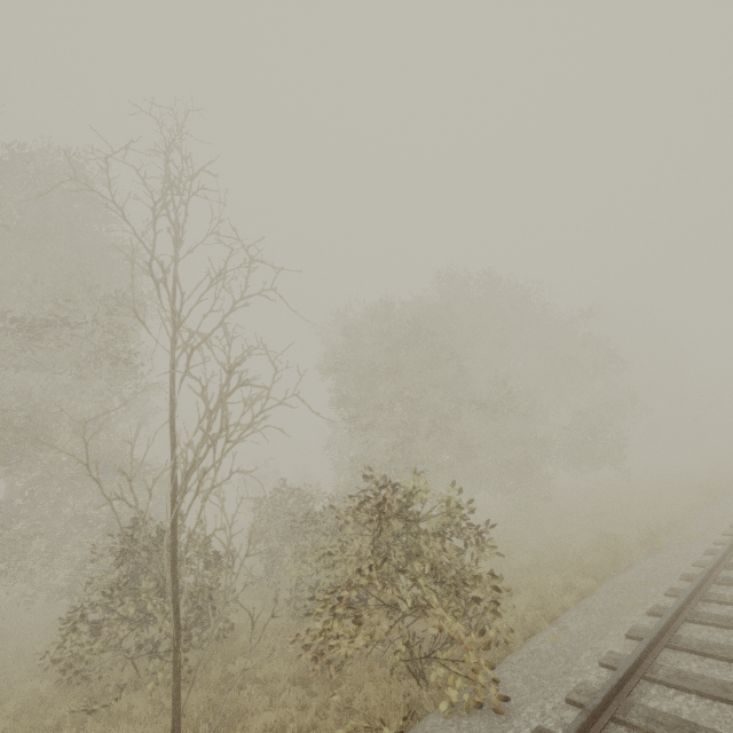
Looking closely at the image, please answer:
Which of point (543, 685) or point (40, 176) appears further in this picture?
point (40, 176)

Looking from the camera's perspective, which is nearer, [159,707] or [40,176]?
[159,707]

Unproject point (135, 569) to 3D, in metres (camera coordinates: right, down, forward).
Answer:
(-5.28, 4.65, 8.39)

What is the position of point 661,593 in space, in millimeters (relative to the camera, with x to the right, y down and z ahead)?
(5733, 4420, 7125)

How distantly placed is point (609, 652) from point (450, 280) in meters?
18.4

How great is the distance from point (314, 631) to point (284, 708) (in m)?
2.28

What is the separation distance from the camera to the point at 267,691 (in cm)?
688

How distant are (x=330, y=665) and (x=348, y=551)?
6.68 ft

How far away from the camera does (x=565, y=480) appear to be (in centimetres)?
3056

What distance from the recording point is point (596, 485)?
23953mm

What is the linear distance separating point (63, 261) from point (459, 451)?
1890 centimetres

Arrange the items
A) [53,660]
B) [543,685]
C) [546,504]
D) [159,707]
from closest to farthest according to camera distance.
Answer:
[543,685] < [159,707] < [53,660] < [546,504]

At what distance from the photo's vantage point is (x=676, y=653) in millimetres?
5230

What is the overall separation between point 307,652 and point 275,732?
1315 millimetres

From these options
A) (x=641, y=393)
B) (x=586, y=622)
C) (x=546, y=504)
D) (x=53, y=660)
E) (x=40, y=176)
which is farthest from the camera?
(x=641, y=393)

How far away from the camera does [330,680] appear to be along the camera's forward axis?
640 cm

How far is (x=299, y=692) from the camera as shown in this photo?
20.7 ft

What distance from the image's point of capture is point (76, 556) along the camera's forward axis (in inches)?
532

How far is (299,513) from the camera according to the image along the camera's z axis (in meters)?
13.7

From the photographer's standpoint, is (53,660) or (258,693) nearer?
(258,693)

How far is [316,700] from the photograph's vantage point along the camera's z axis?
620 cm

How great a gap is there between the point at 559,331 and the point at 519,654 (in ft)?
69.1

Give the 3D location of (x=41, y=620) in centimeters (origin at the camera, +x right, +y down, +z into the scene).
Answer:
(-1205, 941, 1360)
